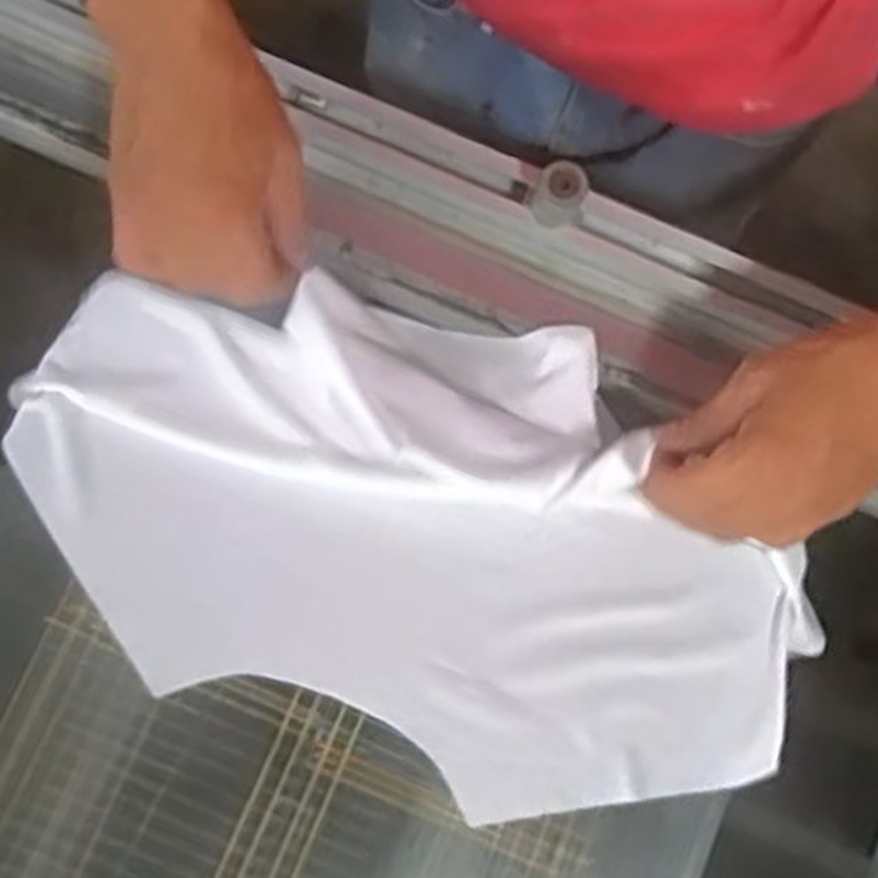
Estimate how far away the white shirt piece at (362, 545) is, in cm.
57.3
